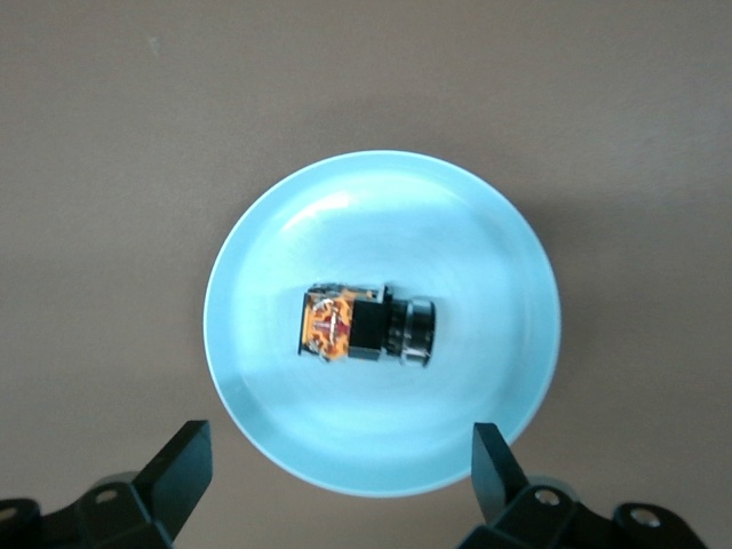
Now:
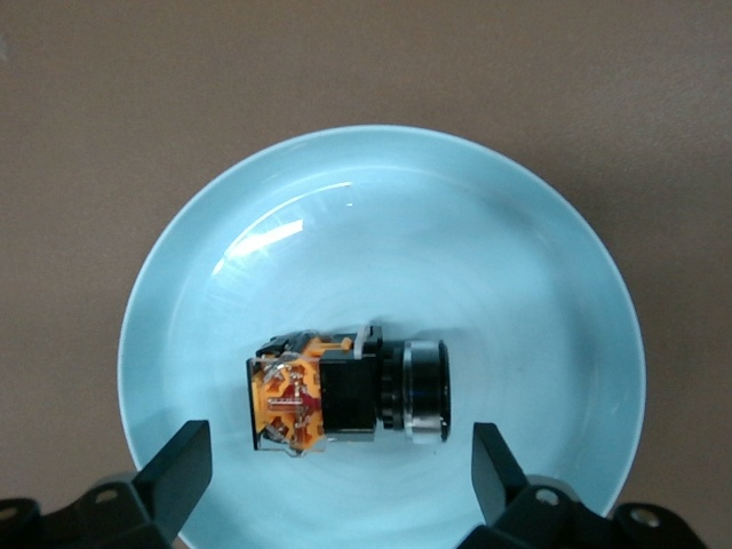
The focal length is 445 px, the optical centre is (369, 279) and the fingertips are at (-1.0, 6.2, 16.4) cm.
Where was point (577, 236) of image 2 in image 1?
[531, 250]
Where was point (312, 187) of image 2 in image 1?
[360, 184]
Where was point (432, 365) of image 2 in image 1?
[426, 316]
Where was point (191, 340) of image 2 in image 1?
[257, 277]
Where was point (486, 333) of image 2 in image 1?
[461, 303]
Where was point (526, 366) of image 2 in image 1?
[483, 330]
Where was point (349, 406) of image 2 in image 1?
[369, 333]
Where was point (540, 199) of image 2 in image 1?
[512, 221]
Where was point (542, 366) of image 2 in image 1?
[493, 332]
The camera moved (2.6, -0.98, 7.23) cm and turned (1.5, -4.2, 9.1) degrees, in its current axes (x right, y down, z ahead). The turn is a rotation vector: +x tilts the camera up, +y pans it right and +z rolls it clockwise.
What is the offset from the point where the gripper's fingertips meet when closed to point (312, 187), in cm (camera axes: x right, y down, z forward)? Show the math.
Match in image 1: (360, 184)
Lens distortion: small
With the camera's turn undone = (360, 184) rotated by (-1.5, 4.2, -9.1) degrees = (379, 196)
Parallax in x = 379 - 312 = 67 px
Pixels from centre = 379 - 369 = 10 px
Depth = (focal length × move right - pixels from centre × move ahead) / parallax = (445 × 2.6 - 10 × 7.23) / 67 = (1157 - 72.3) / 67 = 1084.7 / 67 = 16.2 cm
Right of the camera = (x - centre x) × depth / focal length = (312 - 369) × 16.2 / 445 = -2.1 cm
Down from the camera = (y - centre y) × depth / focal length = (187 - 279) × 16.2 / 445 = -3.3 cm
From the fingertips = (right, down, depth) - fingertips = (-2.1, -3.3, 16.2) - (-1.0, 6.2, 16.4) = (-1.1, -9.5, -0.2) cm
Between the fingers? no
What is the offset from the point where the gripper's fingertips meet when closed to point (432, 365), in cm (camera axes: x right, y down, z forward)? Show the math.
Match in image 1: (426, 316)
Lens distortion: small
With the camera's turn undone = (426, 316) rotated by (-1.5, 4.2, -9.1) degrees = (466, 316)
Parallax in y = 316 - 365 = -49 px
Pixels from centre = 316 - 279 = 37 px
Depth = (focal length × move down - pixels from centre × move ahead) / parallax = (445 × (-0.98) - 37 × 7.23) / (-49) = (-436.1 - 267.51) / (-49) = -703.61 / (-49) = 14.4 cm
Right of the camera = (x - centre x) × depth / focal length = (432 - 369) × 14.4 / 445 = 2.0 cm
Down from the camera = (y - centre y) × depth / focal length = (365 - 279) × 14.4 / 445 = 2.8 cm
From the fingertips = (right, down, depth) - fingertips = (2.0, 2.8, 14.4) - (-1.0, 6.2, 16.4) = (3.0, -3.4, -2.0) cm
Between the fingers? no
